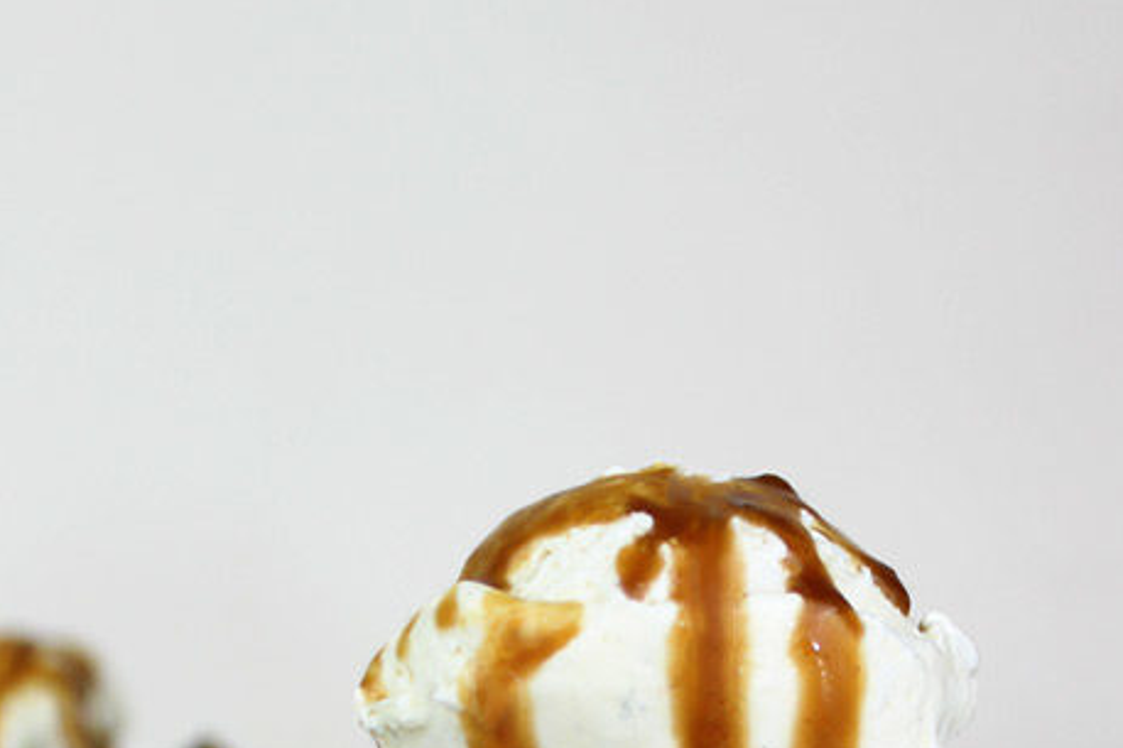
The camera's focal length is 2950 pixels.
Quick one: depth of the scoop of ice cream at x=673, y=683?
30.1cm.

